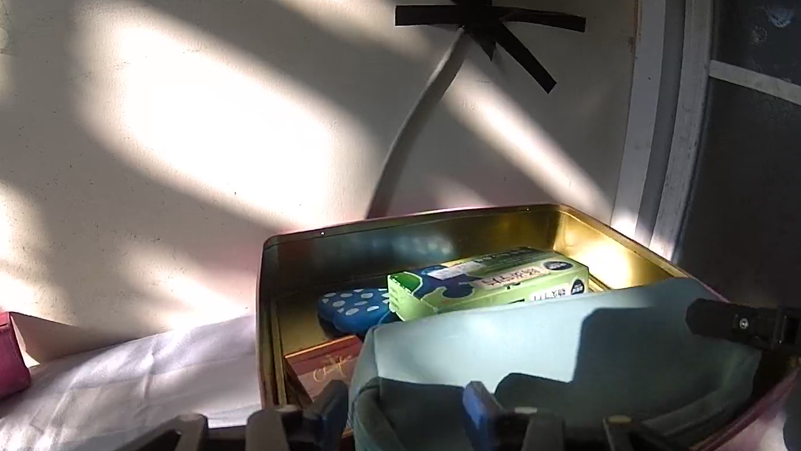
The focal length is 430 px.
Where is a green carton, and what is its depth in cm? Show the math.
Location: (523, 274)
Edge pixels: (389, 295), (584, 265)
Apparent size = sqrt((584 - 389)^2 + (295 - 265)^2) = 197 px
Actual size ≈ 13.9 cm
Depth = focal length * actual size / apparent size = 430 * 13.9 / 197 = 30.3 cm
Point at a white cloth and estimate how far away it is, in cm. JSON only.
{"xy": [86, 404], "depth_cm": 25.7}
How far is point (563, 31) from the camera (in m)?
0.39
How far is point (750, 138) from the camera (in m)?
0.37
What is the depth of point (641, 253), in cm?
33.1
